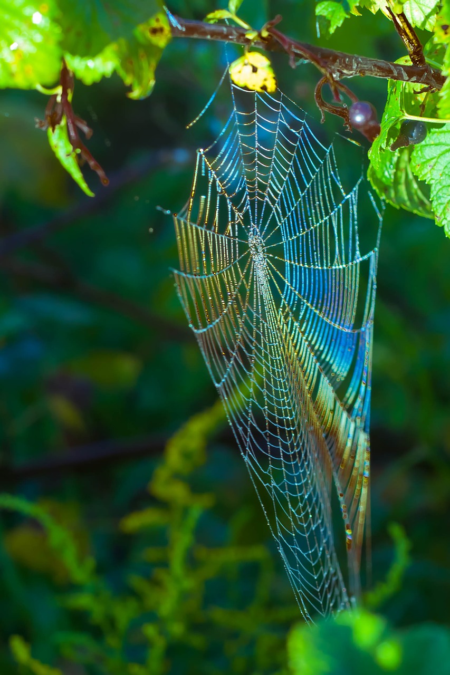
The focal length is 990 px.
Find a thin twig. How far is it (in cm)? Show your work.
Location: (313, 55)
Edges: (173, 24), (442, 83)
Apparent span = sqrt((442 - 173)^2 + (83 - 24)^2) = 275 px
True span: about 9.5 cm
Distance from the camera = focal length * true span / apparent span = 990 * 9.5 / 275 = 34.2 cm
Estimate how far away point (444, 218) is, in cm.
34.1
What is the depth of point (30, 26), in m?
0.330
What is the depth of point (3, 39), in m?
0.338
